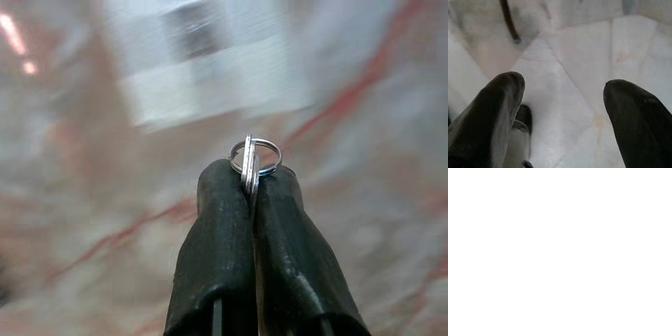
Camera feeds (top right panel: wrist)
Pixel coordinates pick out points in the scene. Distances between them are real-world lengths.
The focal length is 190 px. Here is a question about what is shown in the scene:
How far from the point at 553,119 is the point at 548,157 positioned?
0.13 m

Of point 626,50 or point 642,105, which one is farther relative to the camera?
point 626,50

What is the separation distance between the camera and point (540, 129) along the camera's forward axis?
2.107 feet

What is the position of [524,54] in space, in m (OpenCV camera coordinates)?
(-0.119, -0.100, 0.626)

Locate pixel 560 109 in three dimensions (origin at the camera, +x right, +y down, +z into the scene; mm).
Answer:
(2, 84, 642)

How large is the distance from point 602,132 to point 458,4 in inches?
25.52

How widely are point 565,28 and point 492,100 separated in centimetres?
59.5

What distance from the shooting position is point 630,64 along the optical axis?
648 mm

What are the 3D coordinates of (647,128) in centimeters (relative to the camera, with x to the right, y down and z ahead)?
(2.9, 1.5, 6.7)

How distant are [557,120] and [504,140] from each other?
1.903ft

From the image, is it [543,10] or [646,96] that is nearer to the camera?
[646,96]

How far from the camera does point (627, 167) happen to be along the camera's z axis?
8.0cm

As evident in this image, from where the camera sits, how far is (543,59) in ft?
2.07

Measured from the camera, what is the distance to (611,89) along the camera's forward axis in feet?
0.32

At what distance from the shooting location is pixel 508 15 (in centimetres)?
49.6

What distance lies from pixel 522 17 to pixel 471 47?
200 millimetres

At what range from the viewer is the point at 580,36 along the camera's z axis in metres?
0.63

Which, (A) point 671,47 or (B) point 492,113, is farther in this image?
(A) point 671,47

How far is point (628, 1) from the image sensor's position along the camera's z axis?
63.4cm

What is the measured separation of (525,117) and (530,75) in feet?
0.45

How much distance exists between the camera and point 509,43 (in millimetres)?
621
